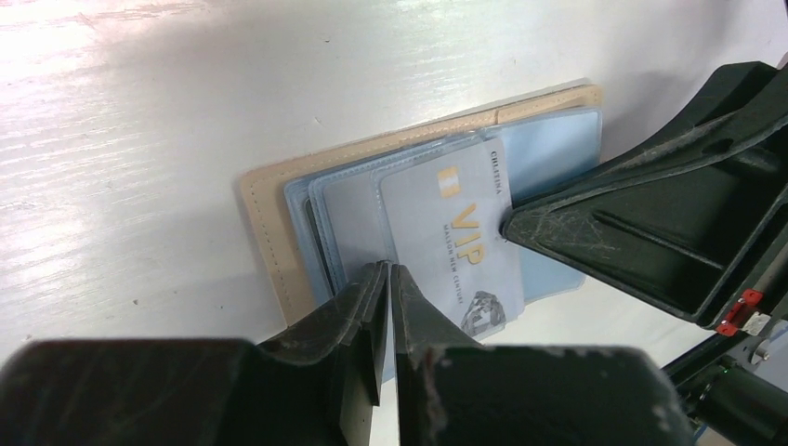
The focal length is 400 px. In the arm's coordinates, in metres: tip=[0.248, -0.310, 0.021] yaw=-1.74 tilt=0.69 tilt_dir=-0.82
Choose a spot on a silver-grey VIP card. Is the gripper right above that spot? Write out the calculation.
Silver-grey VIP card: pixel (447, 197)
Spot straight below the gripper: (373, 258)
Gap right in the picture ≈ 0.025 m
Gap up in the picture ≈ 0.026 m
Picture right, in the arm's axes = (cos(yaw), sin(yaw)) = (cos(-1.74), sin(-1.74)) = (-0.168, -0.986)
Picture up, in the arm's axes = (-sin(yaw), cos(yaw)) = (0.986, -0.168)
Move = gap right * picture right + gap up * picture up = 0.025 * (-0.168, -0.986) + 0.026 * (0.986, -0.168) = (0.021, -0.029) m
Target = tip + move = (0.248, -0.310) + (0.021, -0.029) = (0.269, -0.339) m
Distance to move = sqrt(0.021^2 + (-0.029)^2) = 0.036 m
Lined up (within 0.02 m)? 0.036 >= 0.02, so no
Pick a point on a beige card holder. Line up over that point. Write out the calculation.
Beige card holder: pixel (264, 181)
Spot straight below the gripper: (373, 258)
Gap right in the picture ≈ -0.039 m
Gap up in the picture ≈ 0.036 m
Picture right, in the arm's axes = (cos(yaw), sin(yaw)) = (cos(-1.74), sin(-1.74)) = (-0.168, -0.986)
Picture up, in the arm's axes = (-sin(yaw), cos(yaw)) = (0.986, -0.168)
Move = gap right * picture right + gap up * picture up = -0.039 * (-0.168, -0.986) + 0.036 * (0.986, -0.168) = (0.042, 0.032) m
Target = tip + move = (0.248, -0.310) + (0.042, 0.032) = (0.290, -0.278) m
Distance to move = sqrt(0.042^2 + 0.032^2) = 0.053 m
Lined up before moving (within 0.02 m)? 0.053 >= 0.02, so no
